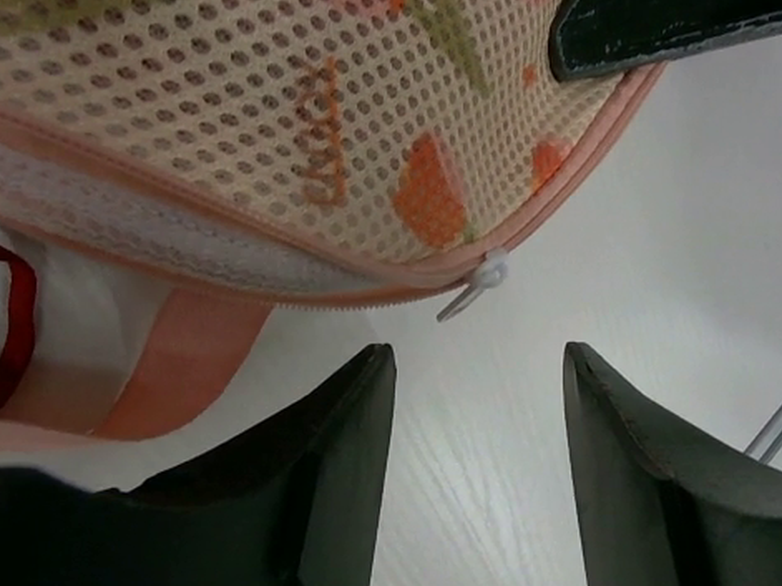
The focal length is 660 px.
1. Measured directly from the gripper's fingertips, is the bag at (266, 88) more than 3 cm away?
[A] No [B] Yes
[B]
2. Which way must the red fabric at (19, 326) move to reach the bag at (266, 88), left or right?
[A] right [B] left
[A]
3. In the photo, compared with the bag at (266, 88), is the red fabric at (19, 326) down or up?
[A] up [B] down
[B]
